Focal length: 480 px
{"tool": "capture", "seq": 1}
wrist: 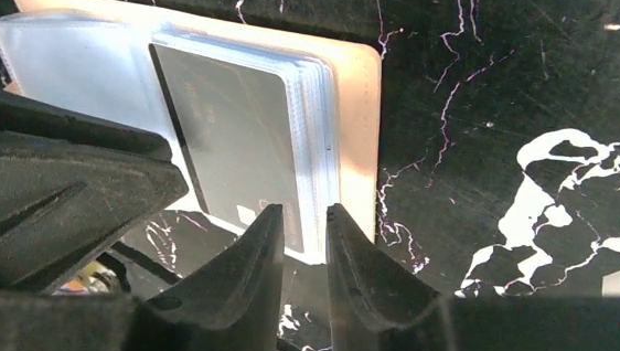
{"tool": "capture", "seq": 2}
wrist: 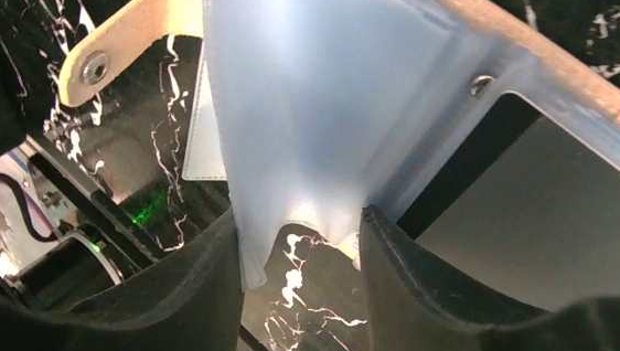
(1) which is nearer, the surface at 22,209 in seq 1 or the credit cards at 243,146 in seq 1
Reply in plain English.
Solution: The nearer one is the surface at 22,209 in seq 1.
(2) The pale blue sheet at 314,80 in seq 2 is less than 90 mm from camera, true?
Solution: nope
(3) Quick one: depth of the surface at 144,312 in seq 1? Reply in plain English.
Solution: About 34 mm from the camera.
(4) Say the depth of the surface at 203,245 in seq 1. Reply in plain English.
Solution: 266 mm or so.
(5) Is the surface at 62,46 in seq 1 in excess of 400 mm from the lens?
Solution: nope
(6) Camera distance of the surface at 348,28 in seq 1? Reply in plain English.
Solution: Somewhere near 133 mm.
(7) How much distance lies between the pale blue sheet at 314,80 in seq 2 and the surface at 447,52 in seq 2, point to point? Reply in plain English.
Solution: About 36 mm.
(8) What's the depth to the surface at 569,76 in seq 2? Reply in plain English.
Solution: Around 89 mm.
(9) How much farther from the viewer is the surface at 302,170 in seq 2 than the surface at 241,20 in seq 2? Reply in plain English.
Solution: 27 mm behind.
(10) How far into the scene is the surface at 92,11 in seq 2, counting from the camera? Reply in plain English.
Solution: The camera is 196 mm from the surface at 92,11 in seq 2.
